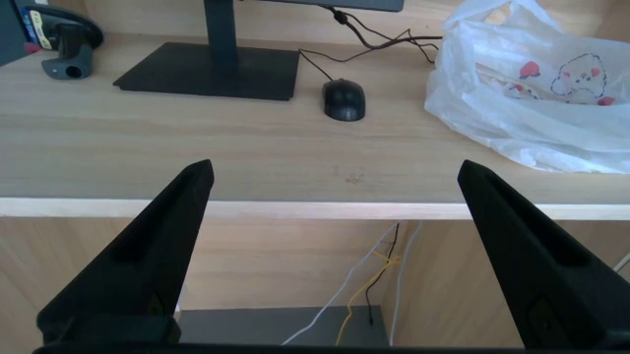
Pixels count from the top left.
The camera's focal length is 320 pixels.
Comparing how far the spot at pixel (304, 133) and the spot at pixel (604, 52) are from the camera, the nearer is the spot at pixel (304, 133).
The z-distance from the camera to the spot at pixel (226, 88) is 42 centimeters.
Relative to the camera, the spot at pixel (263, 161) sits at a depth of 31 centimeters.
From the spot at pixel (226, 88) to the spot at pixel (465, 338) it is 69 centimeters.
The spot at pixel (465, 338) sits 70 centimeters from the camera.
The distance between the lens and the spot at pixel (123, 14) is 59 centimeters.
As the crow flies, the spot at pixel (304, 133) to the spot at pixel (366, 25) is 42 centimeters.
